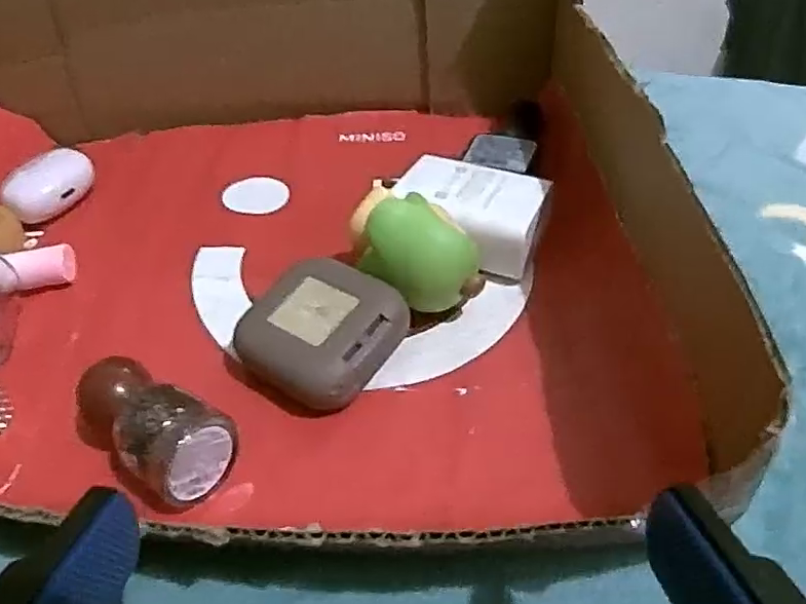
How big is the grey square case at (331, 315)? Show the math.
Real span ≈ 4.9 cm
Endpoints: (273, 389), (365, 274)
Span in pixels = √((365 - 273)² + (389 - 274)²) = 147 px
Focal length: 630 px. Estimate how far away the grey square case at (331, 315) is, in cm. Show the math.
Distance = focal length · real span / span in pixels = 630 · 4.9 / 147 = 21.0 cm
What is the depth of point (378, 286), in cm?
20.7
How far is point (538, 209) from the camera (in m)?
0.23
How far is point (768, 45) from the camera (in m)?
1.03
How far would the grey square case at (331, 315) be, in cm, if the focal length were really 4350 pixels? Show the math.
Distance = focal length · real span / span in pixels = 4350 · 4.9 / 147 = 145.0 cm
